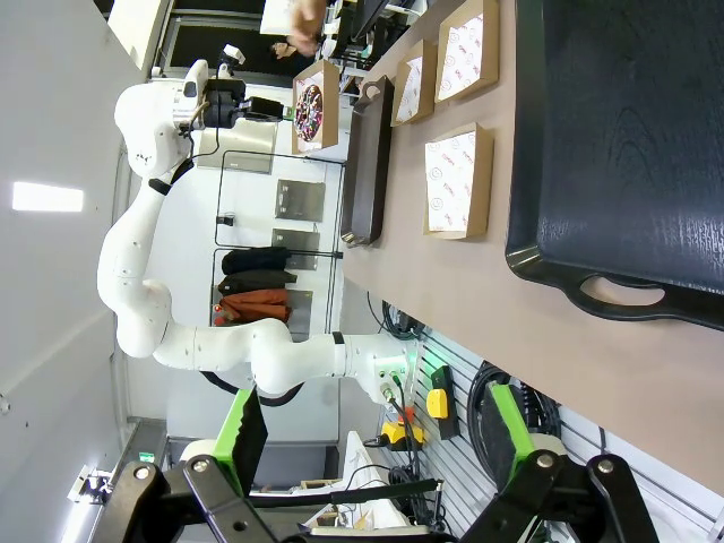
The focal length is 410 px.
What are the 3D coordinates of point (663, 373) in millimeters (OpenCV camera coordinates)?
(220, 69, 238)

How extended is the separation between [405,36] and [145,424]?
476.6cm

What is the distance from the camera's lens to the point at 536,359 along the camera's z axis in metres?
0.38

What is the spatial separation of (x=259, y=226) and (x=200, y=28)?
2554 millimetres

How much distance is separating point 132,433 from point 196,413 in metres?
0.81

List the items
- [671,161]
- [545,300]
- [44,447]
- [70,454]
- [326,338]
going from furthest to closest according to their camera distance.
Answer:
[70,454], [44,447], [326,338], [545,300], [671,161]

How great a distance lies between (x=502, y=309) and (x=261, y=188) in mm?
4108

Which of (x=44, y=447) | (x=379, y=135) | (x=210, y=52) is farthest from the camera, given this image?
(x=210, y=52)

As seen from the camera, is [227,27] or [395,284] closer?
[395,284]

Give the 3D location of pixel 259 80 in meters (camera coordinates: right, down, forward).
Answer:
(-1.177, -2.272, 4.193)

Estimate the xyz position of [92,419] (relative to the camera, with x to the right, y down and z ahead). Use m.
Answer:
(-2.424, 1.242, 2.961)

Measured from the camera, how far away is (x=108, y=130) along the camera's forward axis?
2990 mm

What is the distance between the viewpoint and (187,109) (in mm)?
605

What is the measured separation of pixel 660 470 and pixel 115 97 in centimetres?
413.8

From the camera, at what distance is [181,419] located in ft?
13.81

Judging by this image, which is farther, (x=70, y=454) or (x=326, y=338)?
(x=70, y=454)

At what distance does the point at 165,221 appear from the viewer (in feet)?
12.99

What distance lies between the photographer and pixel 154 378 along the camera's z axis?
4076mm

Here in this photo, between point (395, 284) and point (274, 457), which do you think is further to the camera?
point (274, 457)

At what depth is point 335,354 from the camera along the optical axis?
993 mm

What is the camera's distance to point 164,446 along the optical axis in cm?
391.6

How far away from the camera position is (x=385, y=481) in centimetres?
103.1

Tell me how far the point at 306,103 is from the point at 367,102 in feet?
1.47
